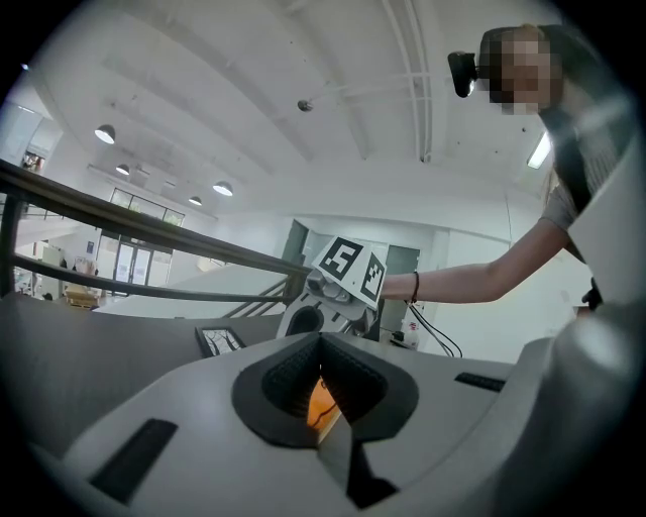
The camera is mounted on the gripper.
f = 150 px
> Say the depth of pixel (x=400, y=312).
about 373.3 cm
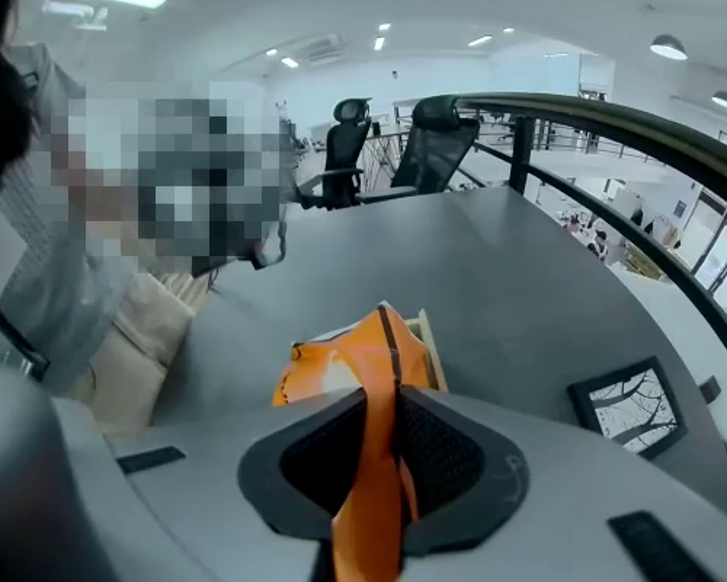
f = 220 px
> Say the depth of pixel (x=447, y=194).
about 55.0 cm
